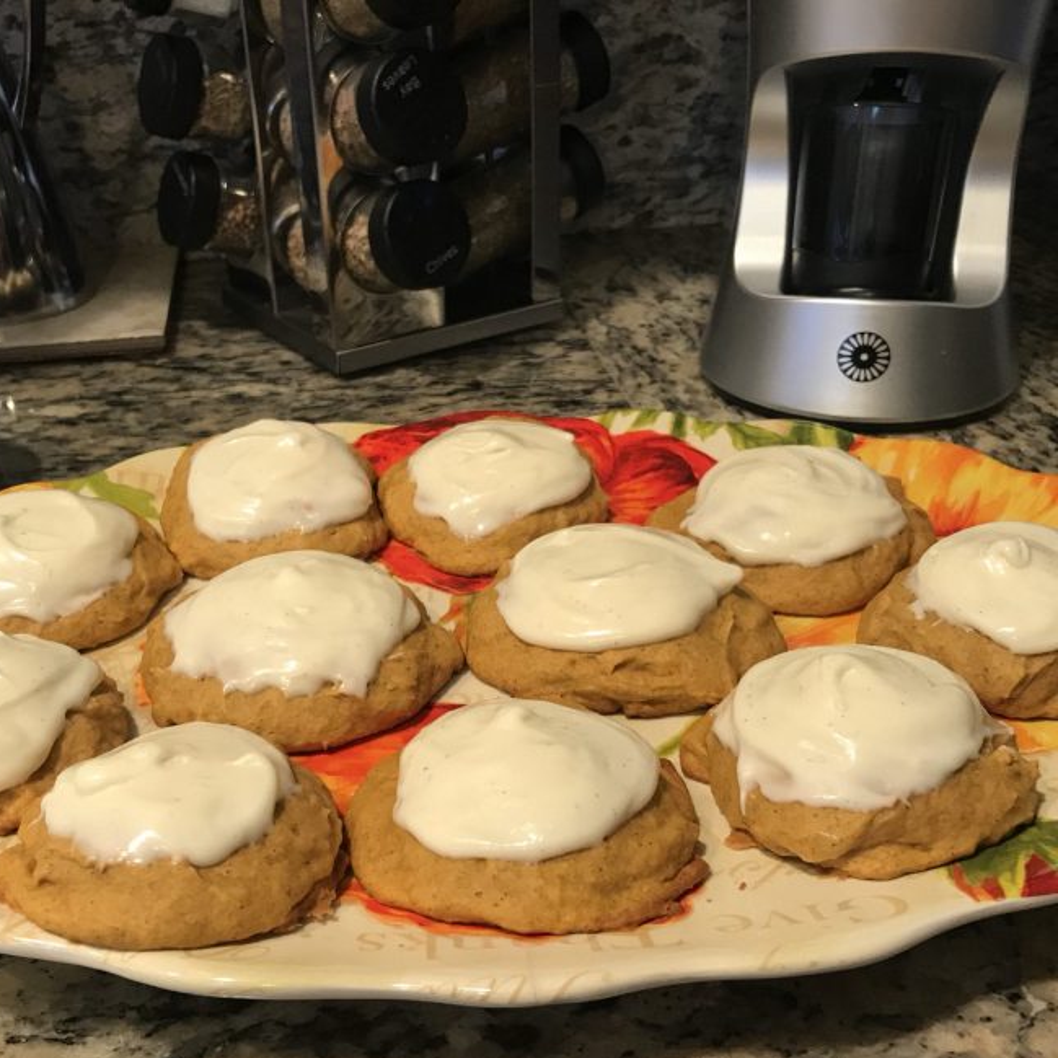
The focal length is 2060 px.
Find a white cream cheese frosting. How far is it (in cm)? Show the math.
Location: (850, 726)
Edge pixels: (716, 729), (996, 722)
Size in the image = sqrt((996 - 716)^2 + (729 - 722)^2) = 280 px
True size ≈ 6.6 cm
Distance from the camera = focal length * true size / size in the image = 2060 * 6.6 / 280 = 48.6 cm
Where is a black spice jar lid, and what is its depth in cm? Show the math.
Location: (411, 106)
Edge pixels: (388, 54), (432, 162)
Size in the image = sqrt((432 - 388)^2 + (162 - 54)^2) = 117 px
True size ≈ 3.6 cm
Distance from the camera = focal length * true size / size in the image = 2060 * 3.6 / 117 = 63.4 cm
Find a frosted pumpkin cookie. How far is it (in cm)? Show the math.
Location: (525, 822)
Edge pixels: (346, 815), (698, 832)
Size in the image = sqrt((698 - 346)^2 + (832 - 815)^2) = 352 px
True size ≈ 8.2 cm
Distance from the camera = focal length * true size / size in the image = 2060 * 8.2 / 352 = 48.0 cm
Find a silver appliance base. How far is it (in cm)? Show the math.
Location: (858, 356)
Edge pixels: (705, 346), (1014, 365)
Size in the image = sqrt((1014 - 705)^2 + (365 - 346)^2) = 310 px
True size ≈ 10.0 cm
Distance from the camera = focal length * true size / size in the image = 2060 * 10.0 / 310 = 66.5 cm
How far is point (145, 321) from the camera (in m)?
0.76
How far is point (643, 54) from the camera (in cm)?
80.5
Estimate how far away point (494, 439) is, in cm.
60.6
